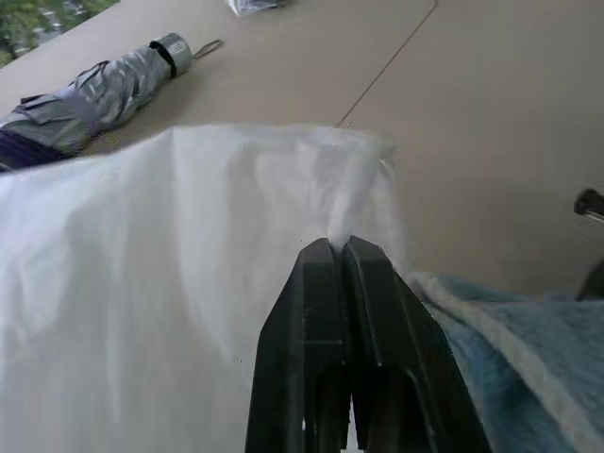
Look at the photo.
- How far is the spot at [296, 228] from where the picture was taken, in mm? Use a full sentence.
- The range from the camera to the spot at [296, 228] is 120 millimeters.
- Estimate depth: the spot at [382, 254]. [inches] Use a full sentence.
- In camera coordinates, the spot at [382, 254] has a depth of 3.1 inches.
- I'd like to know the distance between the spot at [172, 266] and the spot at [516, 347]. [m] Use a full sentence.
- A straight line from the spot at [172, 266] to the spot at [516, 347] would be 0.106 meters long.
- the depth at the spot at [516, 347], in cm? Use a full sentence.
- The spot at [516, 347] lies at roughly 9.6 centimeters from the camera.
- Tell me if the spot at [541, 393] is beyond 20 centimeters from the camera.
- No.
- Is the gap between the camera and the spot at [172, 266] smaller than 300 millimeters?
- Yes.
